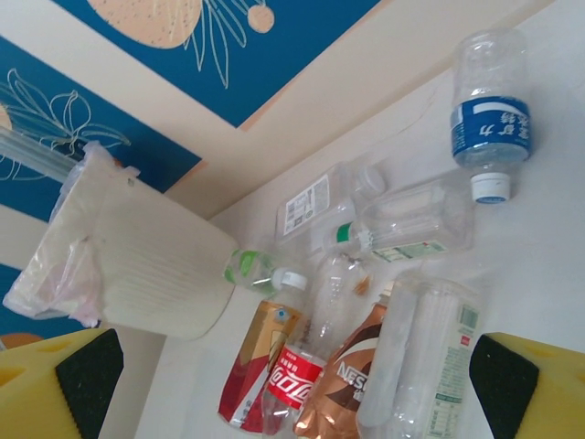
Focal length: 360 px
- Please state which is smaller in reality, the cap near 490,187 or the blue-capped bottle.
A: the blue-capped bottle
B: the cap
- B
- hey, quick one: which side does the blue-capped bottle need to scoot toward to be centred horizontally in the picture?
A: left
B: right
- A
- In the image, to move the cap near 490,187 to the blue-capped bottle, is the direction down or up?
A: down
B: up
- B
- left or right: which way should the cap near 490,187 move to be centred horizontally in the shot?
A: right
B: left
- B
